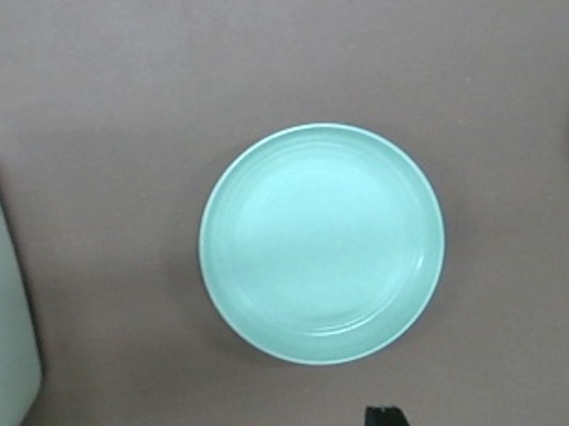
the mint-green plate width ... 19.8 cm
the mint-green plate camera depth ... 59.3 cm
